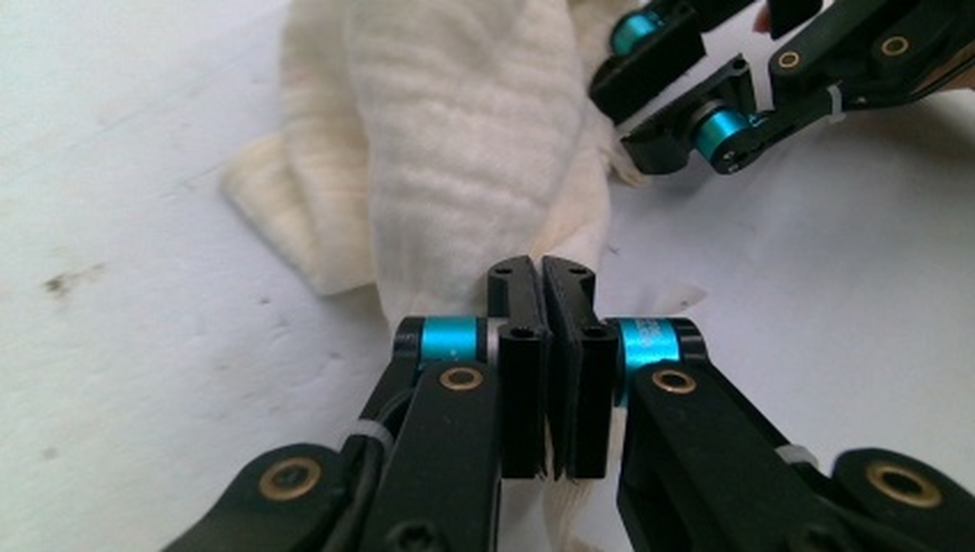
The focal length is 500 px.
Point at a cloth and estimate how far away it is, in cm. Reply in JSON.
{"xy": [461, 127], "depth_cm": 12.3}
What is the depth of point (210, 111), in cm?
16.3
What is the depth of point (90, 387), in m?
0.12
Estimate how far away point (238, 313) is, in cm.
13.1
